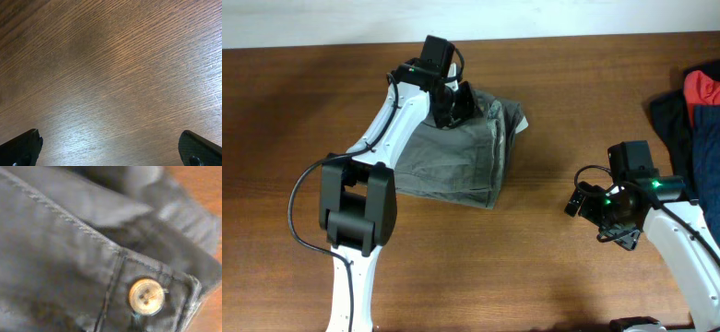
### Camera distance of point column 150, row 206?
14.9 centimetres or so.

### Give the depth of point column 133, row 185 relative to the camera.
Its depth is about 14.9 centimetres.

### Distance of point column 189, row 223 from the lens?
Approximately 15.6 centimetres.

### Where along the depth axis is point column 198, row 177, counting from the camera?
I'd say 20.5 centimetres.

### What is the depth value of point column 134, row 211?
It's about 14.4 centimetres away.

